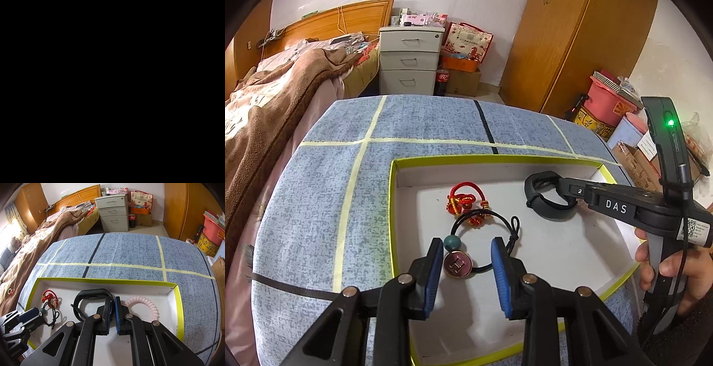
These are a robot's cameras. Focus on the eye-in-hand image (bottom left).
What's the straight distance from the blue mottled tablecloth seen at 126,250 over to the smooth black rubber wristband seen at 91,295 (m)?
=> 0.121 m.
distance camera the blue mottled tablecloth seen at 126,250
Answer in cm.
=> 18.2 cm.
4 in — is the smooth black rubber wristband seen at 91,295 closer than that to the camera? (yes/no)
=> No.
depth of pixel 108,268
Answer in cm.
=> 16.6 cm.
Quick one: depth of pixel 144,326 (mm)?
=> 66 mm.
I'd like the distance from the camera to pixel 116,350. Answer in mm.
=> 88 mm.
